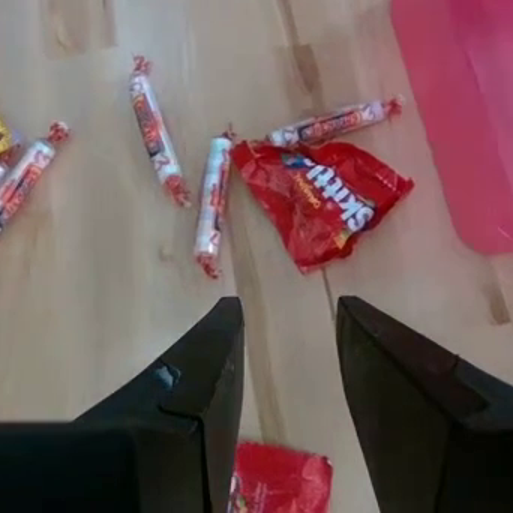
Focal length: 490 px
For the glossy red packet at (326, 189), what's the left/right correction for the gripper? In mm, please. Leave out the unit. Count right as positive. 23
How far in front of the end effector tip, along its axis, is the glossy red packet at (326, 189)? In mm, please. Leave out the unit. 135
